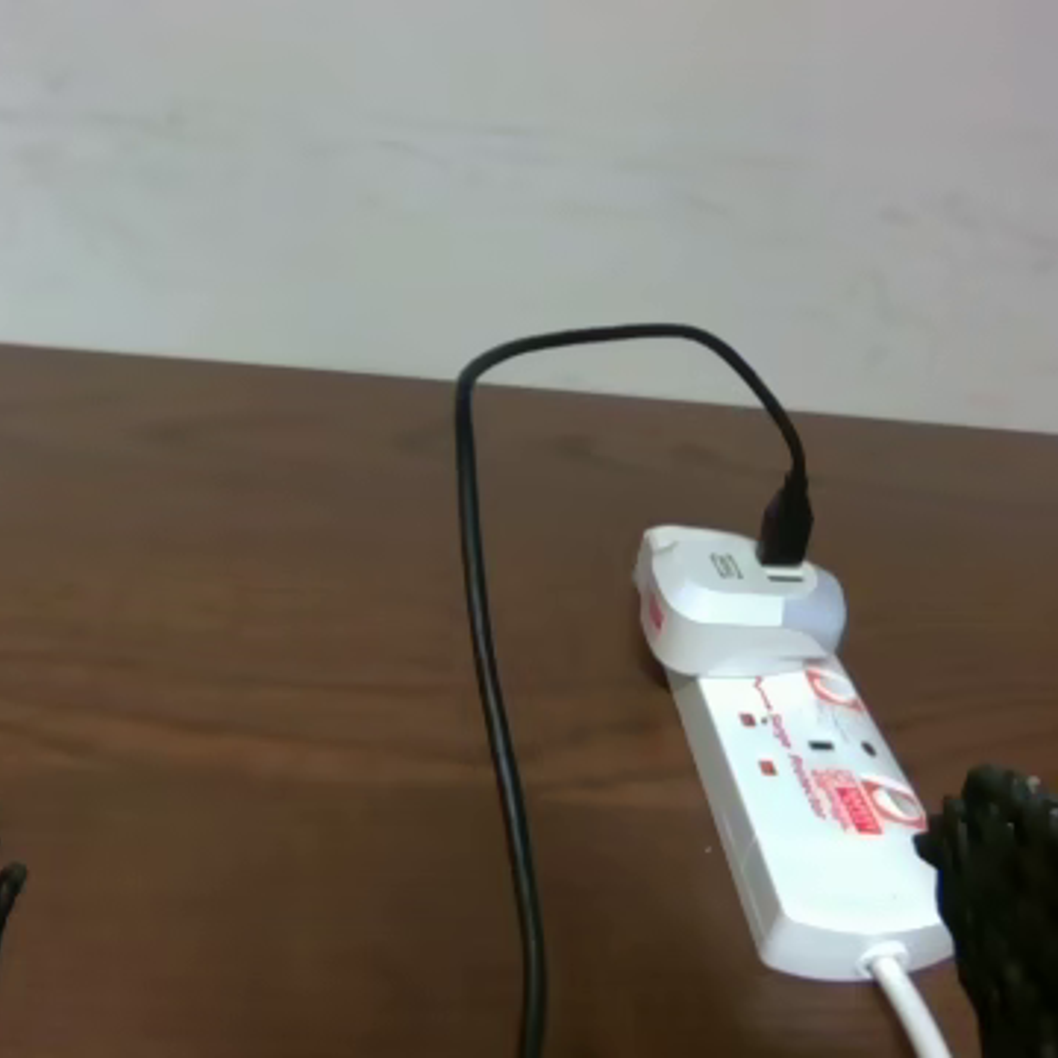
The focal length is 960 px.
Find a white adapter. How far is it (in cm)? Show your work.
Pixel: (818, 809)
Edges: (716, 532), (873, 973)
Apparent size = √((873 - 716)² + (973 - 532)²) = 468 px
Actual size ≈ 15.7 cm
Depth = focal length × actual size / apparent size = 960 × 15.7 / 468 = 32.2 cm
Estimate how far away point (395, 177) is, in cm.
55.9
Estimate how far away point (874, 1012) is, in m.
0.266
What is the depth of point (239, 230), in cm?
57.3
